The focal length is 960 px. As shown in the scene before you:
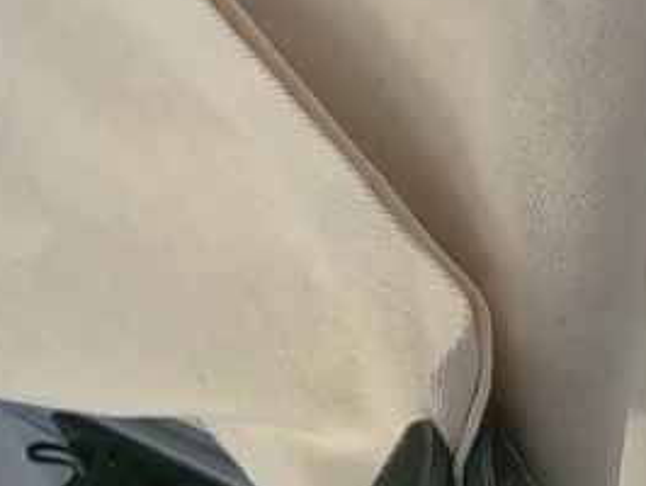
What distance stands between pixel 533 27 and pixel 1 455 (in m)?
0.898

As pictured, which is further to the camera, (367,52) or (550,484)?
(367,52)

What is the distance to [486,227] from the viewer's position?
0.435 feet

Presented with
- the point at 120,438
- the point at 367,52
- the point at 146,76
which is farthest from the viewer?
the point at 120,438

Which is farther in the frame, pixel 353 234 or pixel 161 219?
pixel 161 219

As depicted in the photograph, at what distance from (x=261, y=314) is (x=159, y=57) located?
0.168 ft

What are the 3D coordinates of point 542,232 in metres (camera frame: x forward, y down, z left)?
(0.128, -0.002, -0.030)

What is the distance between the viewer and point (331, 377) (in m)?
0.167

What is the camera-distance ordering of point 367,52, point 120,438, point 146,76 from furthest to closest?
point 120,438 > point 146,76 > point 367,52

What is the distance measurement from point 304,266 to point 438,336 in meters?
0.038

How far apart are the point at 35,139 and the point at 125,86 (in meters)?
0.044

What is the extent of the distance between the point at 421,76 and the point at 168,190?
69 mm

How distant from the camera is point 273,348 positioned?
17.8 centimetres

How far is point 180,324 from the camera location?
202mm

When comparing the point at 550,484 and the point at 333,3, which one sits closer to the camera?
the point at 550,484

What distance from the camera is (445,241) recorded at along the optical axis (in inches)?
5.47

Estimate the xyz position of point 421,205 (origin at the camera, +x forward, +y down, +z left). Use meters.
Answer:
(0.144, -0.006, -0.015)

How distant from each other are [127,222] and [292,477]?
6.5 cm

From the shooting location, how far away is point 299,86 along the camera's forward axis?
15.3cm

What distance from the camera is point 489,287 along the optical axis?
0.132 m

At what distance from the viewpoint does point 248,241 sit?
178mm

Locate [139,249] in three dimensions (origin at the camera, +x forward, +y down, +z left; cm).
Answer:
(20.9, 0.2, 3.8)

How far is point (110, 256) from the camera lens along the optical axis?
21.8cm
